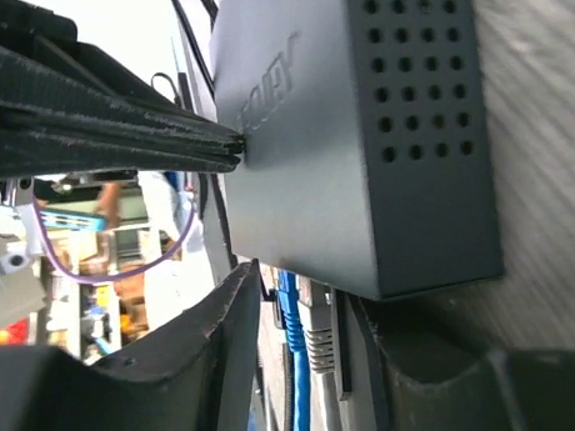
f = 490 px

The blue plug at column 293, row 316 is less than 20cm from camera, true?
Yep.
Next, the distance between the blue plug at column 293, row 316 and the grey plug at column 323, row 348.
About 1.8cm apart.
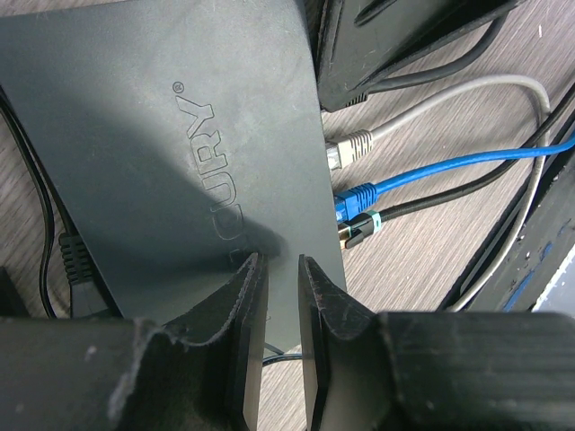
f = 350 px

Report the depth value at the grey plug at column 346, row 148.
Approximately 15.7cm.
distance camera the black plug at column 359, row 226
17.4cm, roughly.
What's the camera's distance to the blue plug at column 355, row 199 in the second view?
Looks like 17.5cm.
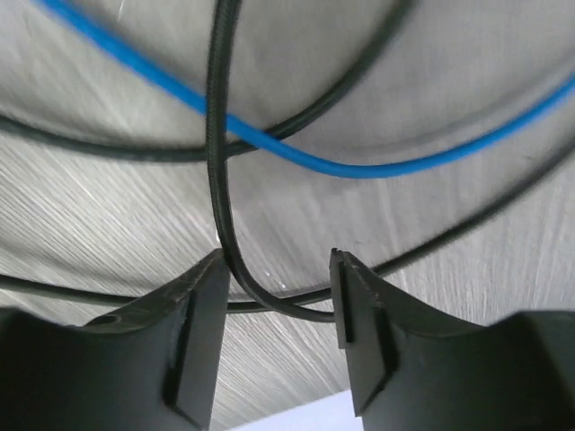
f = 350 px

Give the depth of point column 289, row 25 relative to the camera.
Looks like 12.4cm.
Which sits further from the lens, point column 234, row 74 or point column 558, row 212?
That's point column 558, row 212.
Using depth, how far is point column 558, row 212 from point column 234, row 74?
Roughly 21.8cm.
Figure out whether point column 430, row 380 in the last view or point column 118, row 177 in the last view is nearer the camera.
Point column 430, row 380 in the last view is nearer.
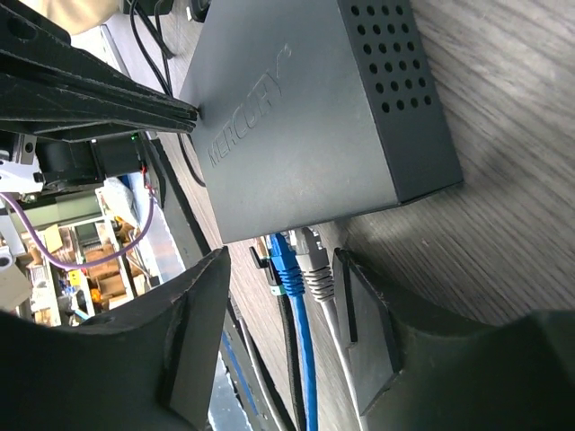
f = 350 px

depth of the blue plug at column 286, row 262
I'd say 17.2cm.
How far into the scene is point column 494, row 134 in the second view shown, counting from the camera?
I'd estimate 24.9cm.
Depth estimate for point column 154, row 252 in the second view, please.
Depth: 12.4cm.
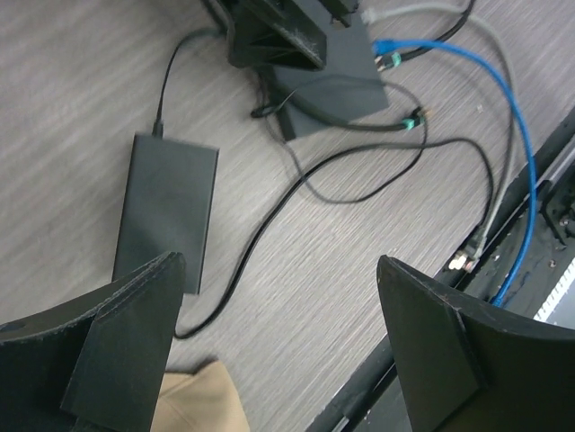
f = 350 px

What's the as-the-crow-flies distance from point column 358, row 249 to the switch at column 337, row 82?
Just about 15.3cm.
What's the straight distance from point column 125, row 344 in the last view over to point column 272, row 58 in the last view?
It comes to 20.4cm.
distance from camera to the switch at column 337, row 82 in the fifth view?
I'd estimate 30.1cm.
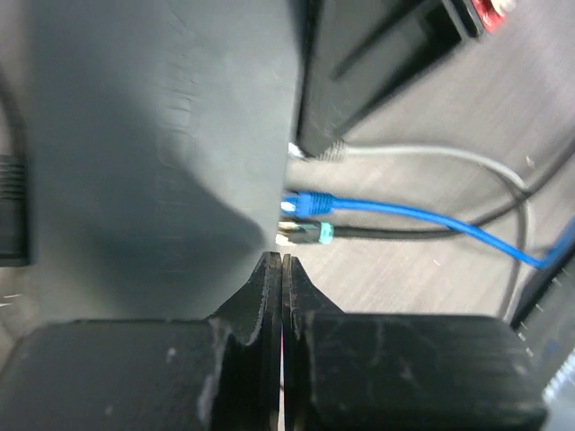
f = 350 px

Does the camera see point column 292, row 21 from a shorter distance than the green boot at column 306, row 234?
Yep.
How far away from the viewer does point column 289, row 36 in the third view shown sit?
12.7cm.
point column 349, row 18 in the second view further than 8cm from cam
Yep.
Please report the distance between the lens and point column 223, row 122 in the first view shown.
I'd say 21.6cm.
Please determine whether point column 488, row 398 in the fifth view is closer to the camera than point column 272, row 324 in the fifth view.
Yep.
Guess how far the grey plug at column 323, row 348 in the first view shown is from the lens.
That's 14.9cm.
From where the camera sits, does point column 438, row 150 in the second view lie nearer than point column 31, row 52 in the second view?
Nope.
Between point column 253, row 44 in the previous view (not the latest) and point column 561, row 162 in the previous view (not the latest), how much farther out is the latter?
It's 23.2cm farther away.
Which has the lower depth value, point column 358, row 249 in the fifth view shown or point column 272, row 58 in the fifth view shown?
That's point column 272, row 58 in the fifth view shown.
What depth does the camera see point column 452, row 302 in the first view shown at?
It's roughly 10.3cm from the lens.
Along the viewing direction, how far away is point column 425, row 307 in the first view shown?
Around 11.4cm.
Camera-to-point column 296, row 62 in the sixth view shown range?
Somewhere near 15.3cm.
